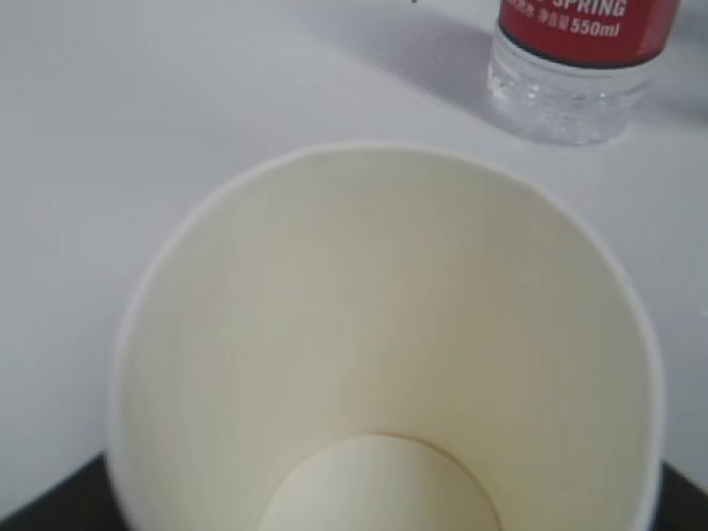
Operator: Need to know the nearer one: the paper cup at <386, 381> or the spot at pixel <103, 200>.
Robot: the paper cup at <386, 381>
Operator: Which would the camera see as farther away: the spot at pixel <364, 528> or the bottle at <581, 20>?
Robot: the bottle at <581, 20>
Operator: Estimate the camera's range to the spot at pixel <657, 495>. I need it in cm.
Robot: 8.3 centimetres
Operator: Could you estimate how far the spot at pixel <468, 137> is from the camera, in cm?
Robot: 24.1 centimetres
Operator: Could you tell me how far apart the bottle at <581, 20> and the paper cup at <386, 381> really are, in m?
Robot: 0.130 metres
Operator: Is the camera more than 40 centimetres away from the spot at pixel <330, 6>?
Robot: no
